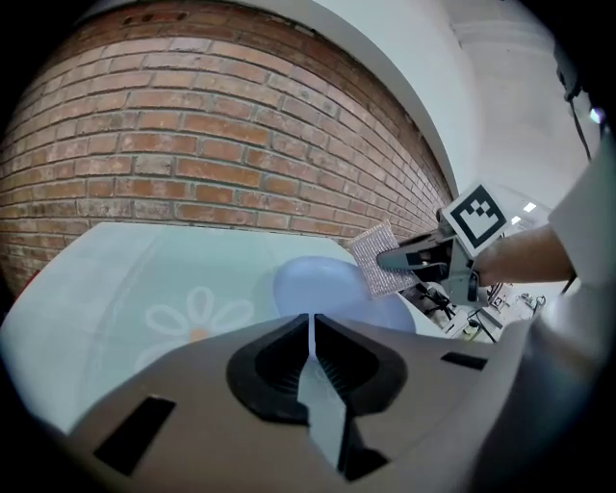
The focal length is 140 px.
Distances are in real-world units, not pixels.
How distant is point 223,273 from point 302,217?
0.338 m

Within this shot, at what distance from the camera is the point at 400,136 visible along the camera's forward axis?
1.757 ft

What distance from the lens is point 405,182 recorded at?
70.3 centimetres

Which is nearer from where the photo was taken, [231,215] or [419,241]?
[419,241]

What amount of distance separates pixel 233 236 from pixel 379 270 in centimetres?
35.7

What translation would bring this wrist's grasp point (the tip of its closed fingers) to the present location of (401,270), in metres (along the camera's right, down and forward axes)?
(0.147, -0.012, 0.106)

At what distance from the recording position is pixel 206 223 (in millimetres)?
362

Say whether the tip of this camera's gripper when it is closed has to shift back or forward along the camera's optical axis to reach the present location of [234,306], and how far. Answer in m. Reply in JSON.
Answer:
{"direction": "forward", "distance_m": 0.069}

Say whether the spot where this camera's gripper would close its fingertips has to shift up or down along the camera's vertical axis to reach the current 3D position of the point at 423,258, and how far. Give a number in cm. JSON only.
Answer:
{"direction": "up", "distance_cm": 3.5}

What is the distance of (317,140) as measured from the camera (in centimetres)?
39.7

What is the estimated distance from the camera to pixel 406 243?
8.87 inches

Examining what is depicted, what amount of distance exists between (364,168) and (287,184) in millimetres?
335

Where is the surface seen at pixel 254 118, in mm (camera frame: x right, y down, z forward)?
(-142, -332, 295)

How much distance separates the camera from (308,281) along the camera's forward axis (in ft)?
0.885

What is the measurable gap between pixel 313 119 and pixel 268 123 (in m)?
0.142

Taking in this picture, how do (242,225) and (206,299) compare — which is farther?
(242,225)

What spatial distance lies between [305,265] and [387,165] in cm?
62.8

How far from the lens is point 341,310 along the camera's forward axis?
230 mm

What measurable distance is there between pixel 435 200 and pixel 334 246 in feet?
4.064

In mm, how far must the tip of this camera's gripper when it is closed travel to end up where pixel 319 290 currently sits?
153

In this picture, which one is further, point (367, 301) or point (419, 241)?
point (367, 301)

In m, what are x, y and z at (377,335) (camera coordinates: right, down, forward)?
(0.036, 0.047, 0.064)

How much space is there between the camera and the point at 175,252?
226 millimetres

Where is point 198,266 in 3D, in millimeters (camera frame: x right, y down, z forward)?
(-197, 38, 222)

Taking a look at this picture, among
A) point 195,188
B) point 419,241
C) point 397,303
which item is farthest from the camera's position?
point 195,188

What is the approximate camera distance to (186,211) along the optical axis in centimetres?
31.9

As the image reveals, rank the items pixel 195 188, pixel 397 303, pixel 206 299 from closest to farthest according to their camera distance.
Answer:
pixel 206 299, pixel 397 303, pixel 195 188
